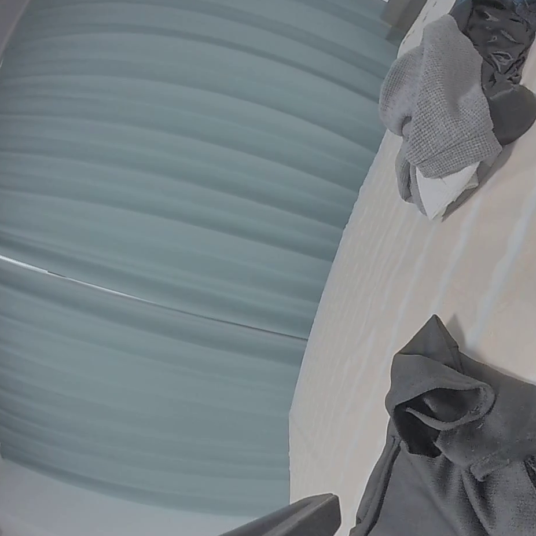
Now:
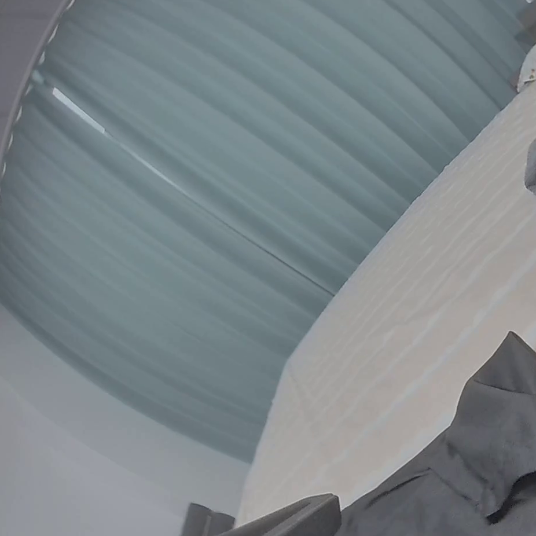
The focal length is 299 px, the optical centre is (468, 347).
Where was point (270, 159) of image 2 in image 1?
[207, 240]
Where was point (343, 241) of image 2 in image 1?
[302, 288]
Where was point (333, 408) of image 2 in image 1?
[327, 442]
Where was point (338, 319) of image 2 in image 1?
[315, 362]
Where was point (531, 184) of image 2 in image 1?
[406, 197]
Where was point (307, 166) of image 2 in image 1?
[242, 234]
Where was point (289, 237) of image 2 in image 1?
[250, 303]
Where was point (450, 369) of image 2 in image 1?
[384, 381]
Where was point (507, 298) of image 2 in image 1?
[407, 309]
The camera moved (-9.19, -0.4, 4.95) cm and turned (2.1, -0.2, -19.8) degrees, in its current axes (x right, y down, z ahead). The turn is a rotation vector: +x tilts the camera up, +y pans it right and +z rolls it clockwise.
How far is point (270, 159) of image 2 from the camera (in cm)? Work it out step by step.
Same point in image 1: (207, 240)
Lens distortion: too large to triangulate
Depth by eye ≈ 100.8 cm
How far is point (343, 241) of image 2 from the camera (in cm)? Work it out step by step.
Same point in image 1: (302, 288)
Lens distortion: too large to triangulate
Depth by eye ≈ 130.0 cm
